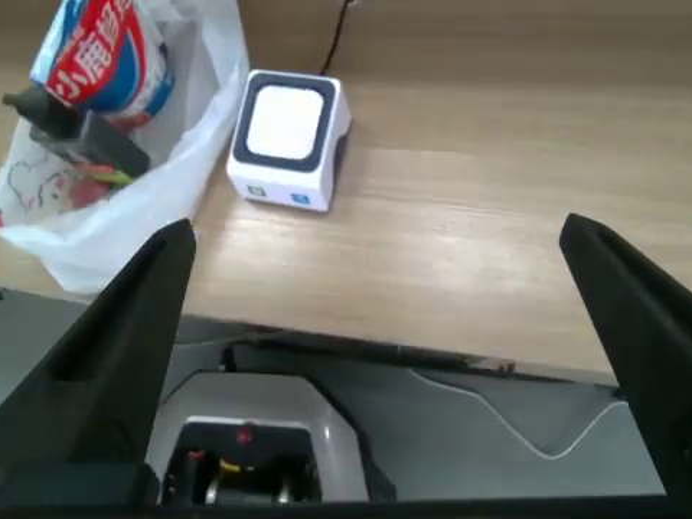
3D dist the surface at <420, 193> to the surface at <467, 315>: 0.126 metres
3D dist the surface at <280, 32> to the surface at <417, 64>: 0.164 metres
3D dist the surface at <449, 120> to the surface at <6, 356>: 1.354 metres
